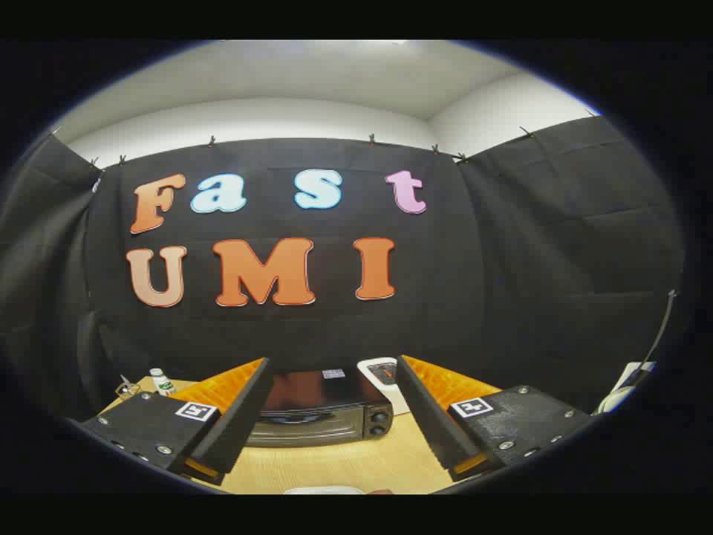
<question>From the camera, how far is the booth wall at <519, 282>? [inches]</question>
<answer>The depth of the booth wall at <519, 282> is 37.1 in.</answer>
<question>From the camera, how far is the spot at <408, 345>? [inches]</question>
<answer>The depth of the spot at <408, 345> is 39.0 in.</answer>
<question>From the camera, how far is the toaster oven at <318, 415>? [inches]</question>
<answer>The depth of the toaster oven at <318, 415> is 16.4 in.</answer>
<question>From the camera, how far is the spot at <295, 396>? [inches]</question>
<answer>The depth of the spot at <295, 396> is 19.6 in.</answer>
